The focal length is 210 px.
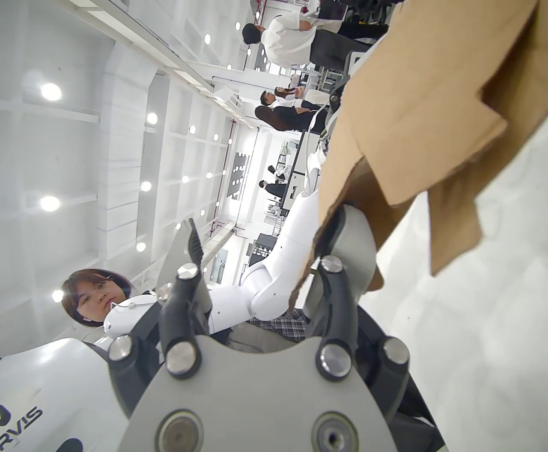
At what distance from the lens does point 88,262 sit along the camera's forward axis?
13.204 feet

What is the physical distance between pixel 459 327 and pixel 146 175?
18.587 ft

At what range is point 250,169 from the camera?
692.6 cm

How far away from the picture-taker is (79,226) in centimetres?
384.8

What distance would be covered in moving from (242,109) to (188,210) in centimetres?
353.0

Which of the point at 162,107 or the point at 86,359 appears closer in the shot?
the point at 86,359

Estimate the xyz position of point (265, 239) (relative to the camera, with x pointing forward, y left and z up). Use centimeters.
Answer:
(562.9, 2.7, -67.2)

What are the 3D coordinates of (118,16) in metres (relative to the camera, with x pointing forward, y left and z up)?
(3.044, 2.436, 3.296)

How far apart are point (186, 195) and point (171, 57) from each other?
337.5 cm

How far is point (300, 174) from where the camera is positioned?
69.22 inches

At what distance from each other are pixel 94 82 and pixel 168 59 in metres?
1.525

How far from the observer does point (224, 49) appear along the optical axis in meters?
5.690

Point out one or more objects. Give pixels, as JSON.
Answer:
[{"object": "carton", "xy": [419, 107]}]

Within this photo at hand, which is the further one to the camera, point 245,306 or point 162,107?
point 162,107

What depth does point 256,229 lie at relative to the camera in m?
6.995

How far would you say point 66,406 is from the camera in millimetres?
189

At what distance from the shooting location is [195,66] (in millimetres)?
4856

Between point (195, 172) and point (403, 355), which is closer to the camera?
point (403, 355)
